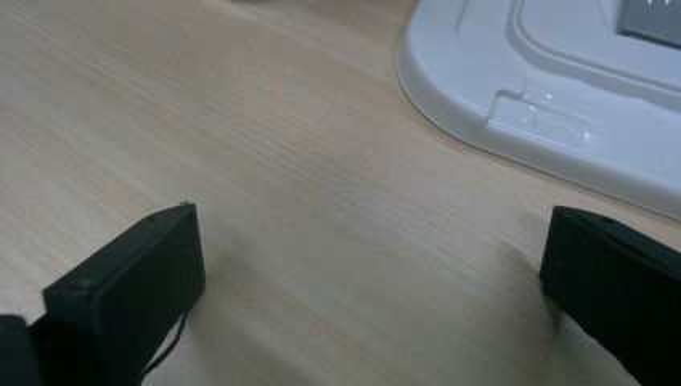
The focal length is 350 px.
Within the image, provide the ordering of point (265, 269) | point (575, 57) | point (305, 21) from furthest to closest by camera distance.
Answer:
point (305, 21), point (575, 57), point (265, 269)

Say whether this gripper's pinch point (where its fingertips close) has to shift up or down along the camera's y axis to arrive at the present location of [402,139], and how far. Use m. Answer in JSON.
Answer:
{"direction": "up", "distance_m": 0.024}

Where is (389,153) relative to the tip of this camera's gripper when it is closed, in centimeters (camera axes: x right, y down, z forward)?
(0.7, -1.9, 0.2)

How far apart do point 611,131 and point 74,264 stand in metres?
0.165

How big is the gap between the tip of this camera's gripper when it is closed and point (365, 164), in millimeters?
15

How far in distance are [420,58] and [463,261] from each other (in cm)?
6.7

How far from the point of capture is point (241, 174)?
111mm

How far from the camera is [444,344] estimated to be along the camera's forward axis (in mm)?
88

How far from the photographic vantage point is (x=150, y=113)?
0.123m

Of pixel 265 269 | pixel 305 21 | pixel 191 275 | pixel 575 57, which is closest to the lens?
pixel 191 275

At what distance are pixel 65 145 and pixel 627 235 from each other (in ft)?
0.517

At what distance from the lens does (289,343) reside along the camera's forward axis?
3.49 inches

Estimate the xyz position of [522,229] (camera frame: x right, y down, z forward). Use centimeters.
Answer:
(5.4, 1.1, 10.2)

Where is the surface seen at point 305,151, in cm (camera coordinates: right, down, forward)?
(-1.1, -1.3, 11.5)

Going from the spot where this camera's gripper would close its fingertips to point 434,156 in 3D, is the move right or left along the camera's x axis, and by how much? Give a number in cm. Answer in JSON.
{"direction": "right", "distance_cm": 2.2}

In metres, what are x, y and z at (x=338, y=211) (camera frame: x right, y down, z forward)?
(-0.001, 0.006, 0.105)

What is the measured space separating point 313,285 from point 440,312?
0.113 feet

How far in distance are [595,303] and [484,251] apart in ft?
0.105

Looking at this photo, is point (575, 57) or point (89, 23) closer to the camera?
point (575, 57)

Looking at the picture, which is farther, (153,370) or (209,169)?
(209,169)

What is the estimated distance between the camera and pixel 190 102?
0.409 feet

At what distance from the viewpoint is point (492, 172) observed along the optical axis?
0.364 ft

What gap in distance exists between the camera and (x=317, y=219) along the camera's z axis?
104 millimetres

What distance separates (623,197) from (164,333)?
0.423 ft

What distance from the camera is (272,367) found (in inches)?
3.40

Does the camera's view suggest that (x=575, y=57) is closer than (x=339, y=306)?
No

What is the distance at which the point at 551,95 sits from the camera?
0.114 m
